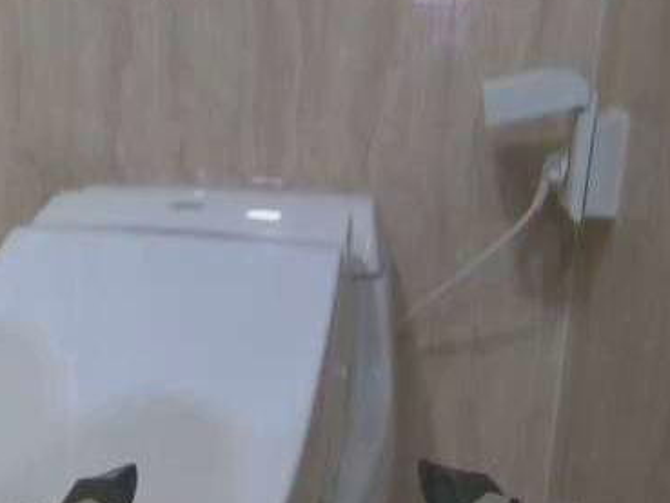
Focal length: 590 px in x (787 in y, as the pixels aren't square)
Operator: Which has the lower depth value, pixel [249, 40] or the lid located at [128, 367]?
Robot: The lid located at [128, 367]
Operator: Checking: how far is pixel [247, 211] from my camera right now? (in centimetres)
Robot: Around 67 cm
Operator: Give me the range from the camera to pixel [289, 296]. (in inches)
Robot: Around 21 in
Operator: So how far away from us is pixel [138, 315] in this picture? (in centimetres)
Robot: Around 53 cm
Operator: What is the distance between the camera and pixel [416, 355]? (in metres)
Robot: Around 0.92 m
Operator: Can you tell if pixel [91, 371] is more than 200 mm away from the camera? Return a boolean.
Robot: True
